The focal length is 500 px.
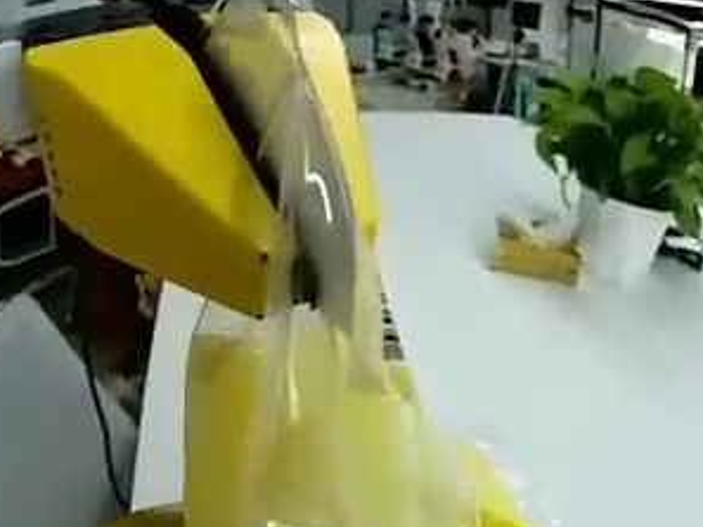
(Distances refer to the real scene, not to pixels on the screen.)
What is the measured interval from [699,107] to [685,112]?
0.101 ft

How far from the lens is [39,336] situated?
0.327 m

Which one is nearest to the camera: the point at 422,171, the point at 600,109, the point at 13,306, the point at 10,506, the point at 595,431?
the point at 10,506

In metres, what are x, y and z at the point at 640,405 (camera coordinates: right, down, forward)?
(0.308, 0.145, 0.450)

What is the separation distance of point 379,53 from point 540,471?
5663mm

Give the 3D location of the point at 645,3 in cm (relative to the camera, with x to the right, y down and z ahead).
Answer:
(336.1, -293.9, 437.2)

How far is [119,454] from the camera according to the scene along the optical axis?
368 millimetres

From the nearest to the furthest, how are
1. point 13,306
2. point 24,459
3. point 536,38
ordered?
point 24,459 → point 13,306 → point 536,38

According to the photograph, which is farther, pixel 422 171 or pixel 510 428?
pixel 422 171

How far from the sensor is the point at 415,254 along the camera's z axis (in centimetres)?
73.5

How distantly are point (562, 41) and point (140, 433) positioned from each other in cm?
592.6

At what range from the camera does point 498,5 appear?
5.008 m

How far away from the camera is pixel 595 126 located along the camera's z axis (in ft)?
1.987

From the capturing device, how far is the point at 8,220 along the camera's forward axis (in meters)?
1.501

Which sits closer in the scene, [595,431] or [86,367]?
[86,367]

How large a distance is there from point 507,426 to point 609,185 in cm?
38.8

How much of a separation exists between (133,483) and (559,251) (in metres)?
0.590

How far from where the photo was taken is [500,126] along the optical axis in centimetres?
165.3

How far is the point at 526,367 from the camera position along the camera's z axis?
507 millimetres

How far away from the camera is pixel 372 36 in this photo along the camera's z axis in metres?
5.376

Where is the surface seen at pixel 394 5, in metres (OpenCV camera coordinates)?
(0.537, -2.970, 5.212)

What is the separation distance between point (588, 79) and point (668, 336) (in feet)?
1.203

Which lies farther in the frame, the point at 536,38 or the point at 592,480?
the point at 536,38
